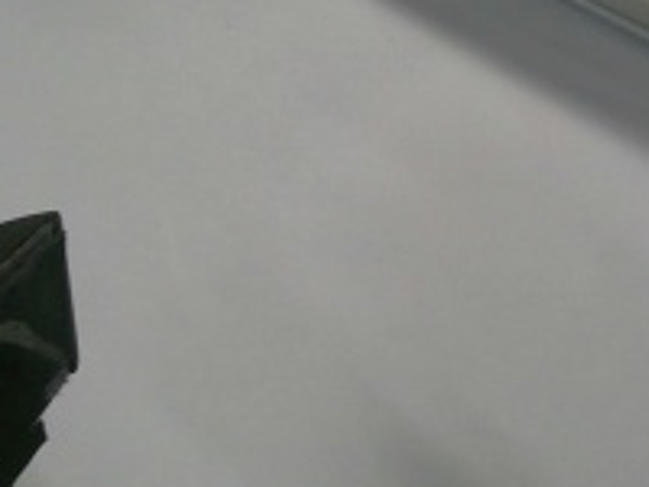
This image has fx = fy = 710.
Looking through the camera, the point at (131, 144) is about 228 mm away.
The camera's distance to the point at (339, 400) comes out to 176 mm.
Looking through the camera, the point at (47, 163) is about 225 mm away.
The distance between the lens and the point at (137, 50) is 253 mm.
